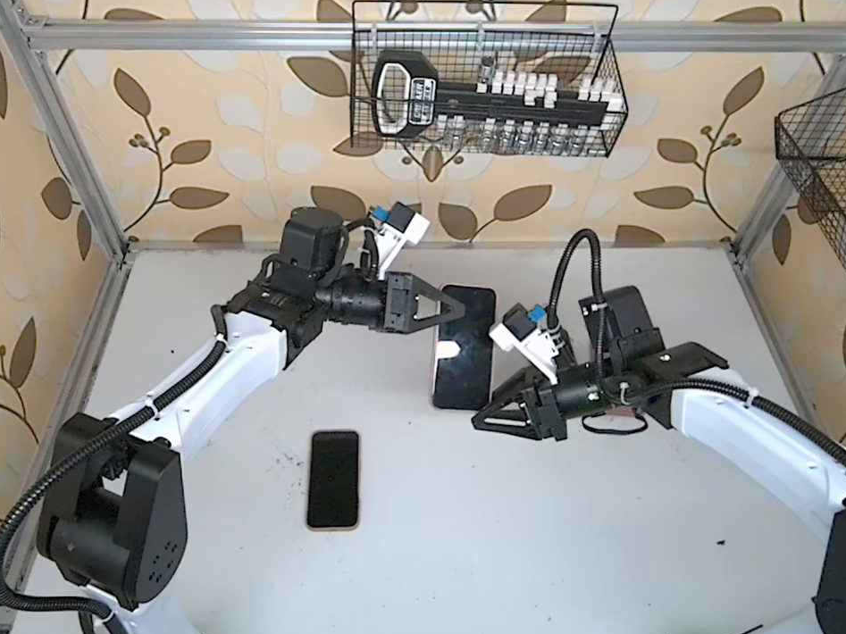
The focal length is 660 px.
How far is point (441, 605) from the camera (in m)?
0.832
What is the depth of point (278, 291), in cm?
67.2
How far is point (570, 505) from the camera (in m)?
0.922
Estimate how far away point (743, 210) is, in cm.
119.5
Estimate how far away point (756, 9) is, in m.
0.917
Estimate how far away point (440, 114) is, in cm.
87.0
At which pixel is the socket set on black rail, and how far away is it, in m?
(537, 112), 0.852 m
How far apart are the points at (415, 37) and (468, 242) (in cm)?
43.2
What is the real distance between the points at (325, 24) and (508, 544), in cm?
76.7
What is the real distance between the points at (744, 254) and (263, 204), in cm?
90.3
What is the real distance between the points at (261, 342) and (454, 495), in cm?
44.8
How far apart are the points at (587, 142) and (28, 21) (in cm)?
79.2
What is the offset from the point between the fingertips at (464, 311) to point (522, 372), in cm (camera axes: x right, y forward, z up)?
6.9, 1.1, -7.2
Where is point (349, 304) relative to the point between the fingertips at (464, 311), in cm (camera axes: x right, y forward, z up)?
-12.9, -4.6, 0.7
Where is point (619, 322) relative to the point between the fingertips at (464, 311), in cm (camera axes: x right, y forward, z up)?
15.3, -7.6, -1.2
